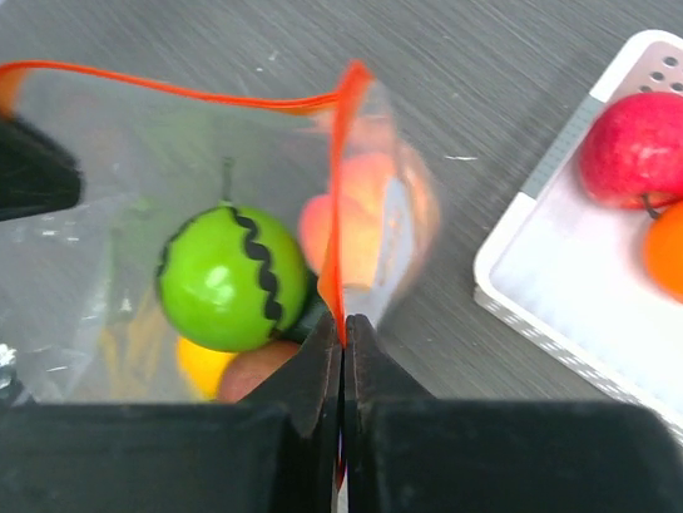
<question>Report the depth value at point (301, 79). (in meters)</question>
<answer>about 0.424 meters</answer>
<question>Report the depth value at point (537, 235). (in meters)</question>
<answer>about 0.369 meters</answer>
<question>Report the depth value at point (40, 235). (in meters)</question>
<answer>about 0.416 meters</answer>
